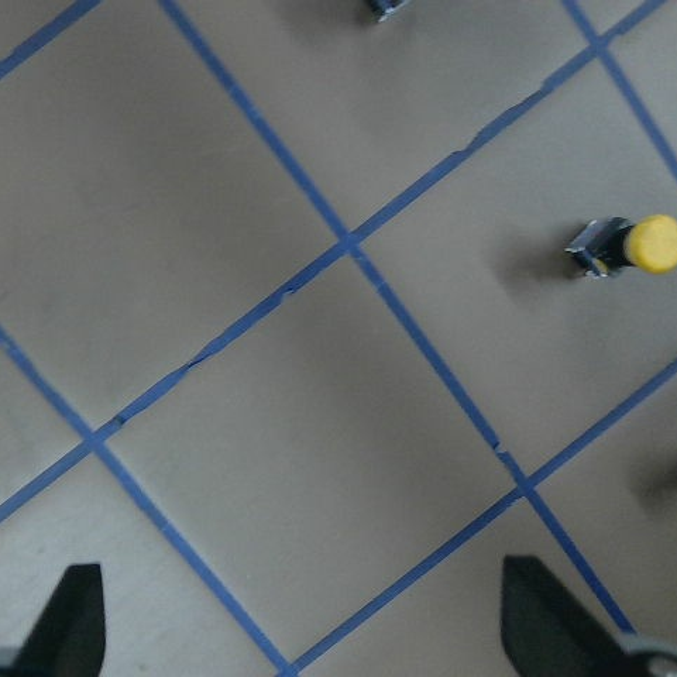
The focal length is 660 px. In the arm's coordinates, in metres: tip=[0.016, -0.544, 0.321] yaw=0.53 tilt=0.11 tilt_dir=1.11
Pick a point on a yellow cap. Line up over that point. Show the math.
Yellow cap: pixel (656, 240)
Going straight down, the gripper lands at: (225, 396)
Gap right in the picture ≈ 0.277 m
Gap up in the picture ≈ 0.103 m
Picture right, in the arm's axes = (cos(yaw), sin(yaw)) = (cos(0.53), sin(0.53)) = (0.863, 0.506)
Picture up, in the arm's axes = (-sin(yaw), cos(yaw)) = (-0.506, 0.863)
Move = gap right × picture right + gap up × picture up = 0.277 × (0.863, 0.506) + 0.103 × (-0.506, 0.863) = (0.187, 0.229) m
Goal = tip + move = (0.016, -0.544) + (0.187, 0.229) = (0.203, -0.315) m
Distance to move = √(0.187² + 0.229²) = 0.296 m
Already lined up (within 0.02 m)? 0.296 ≥ 0.02, so no
